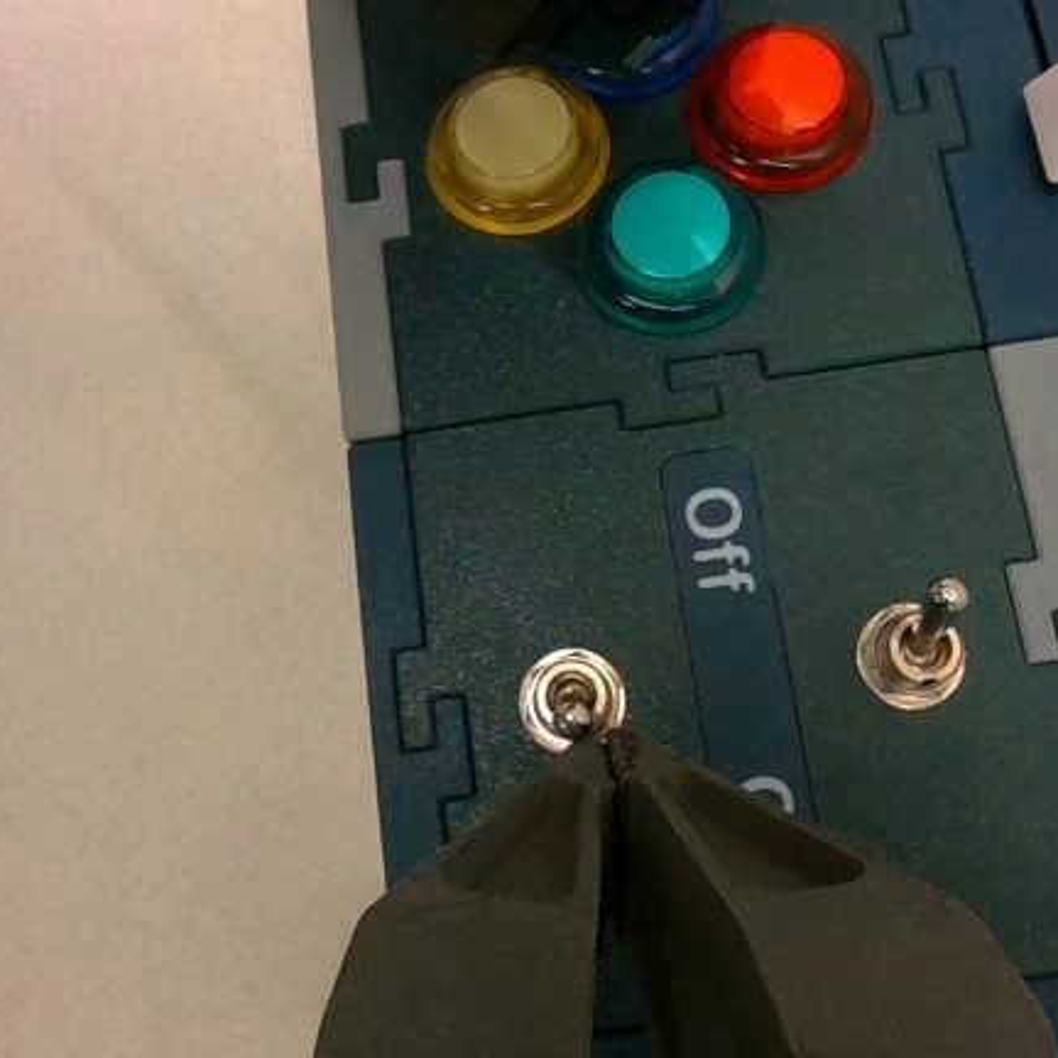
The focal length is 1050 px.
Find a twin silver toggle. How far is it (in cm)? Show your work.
Pixel: (917, 652)
Edge pixels: (862, 682), (960, 632)
Size in pixels = √((960 - 862)² + (682 - 632)²) = 110 px
Real size ≈ 1.7 cm
Distance from the camera = focal length · real size / size in pixels = 1050 · 1.7 / 110 = 16.2 cm
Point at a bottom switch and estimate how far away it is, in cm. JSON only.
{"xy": [574, 701], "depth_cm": 16.7}
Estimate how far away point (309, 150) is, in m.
0.297
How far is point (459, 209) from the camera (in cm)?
18.8
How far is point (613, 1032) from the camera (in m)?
0.156
